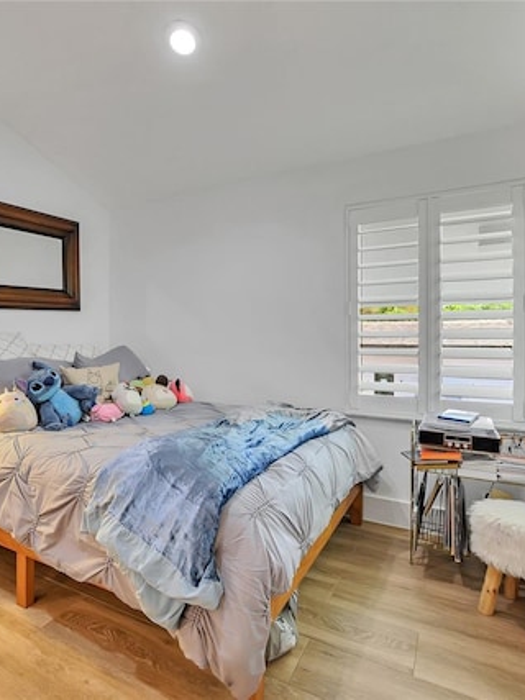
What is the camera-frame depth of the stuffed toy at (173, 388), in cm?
311.3
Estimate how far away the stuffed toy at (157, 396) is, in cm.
289.0
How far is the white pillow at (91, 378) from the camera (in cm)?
285.7
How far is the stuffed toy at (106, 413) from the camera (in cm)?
256.8
